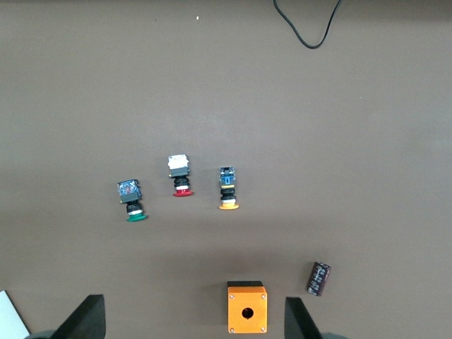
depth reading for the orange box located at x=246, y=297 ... 0.571 meters.
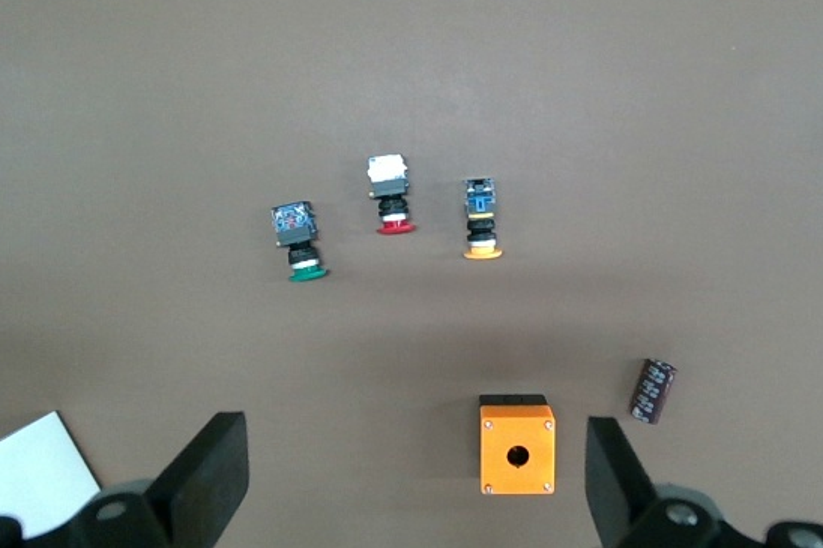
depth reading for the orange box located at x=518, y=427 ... 0.566 meters.
